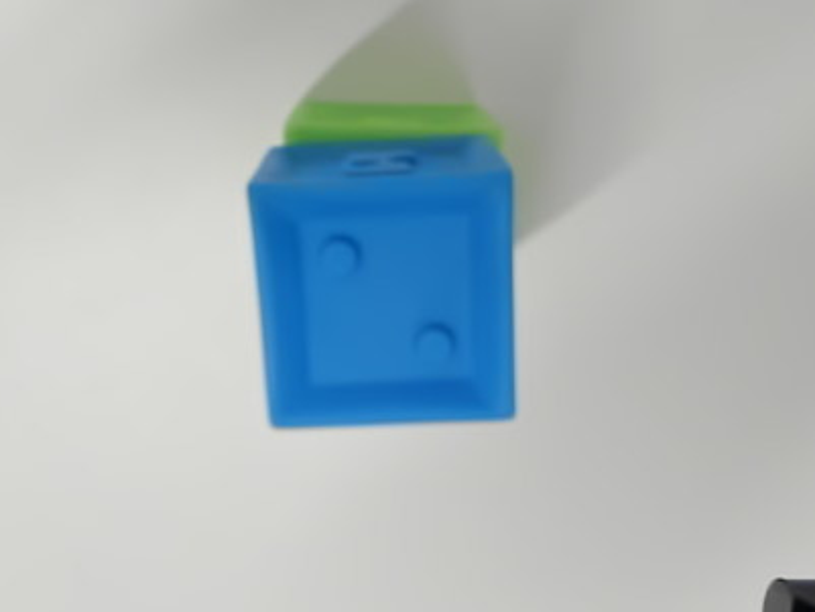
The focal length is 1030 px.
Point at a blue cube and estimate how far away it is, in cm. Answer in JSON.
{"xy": [383, 238], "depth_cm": 21.1}
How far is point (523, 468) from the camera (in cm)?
34.1
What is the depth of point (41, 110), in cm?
30.6
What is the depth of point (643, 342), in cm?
32.6
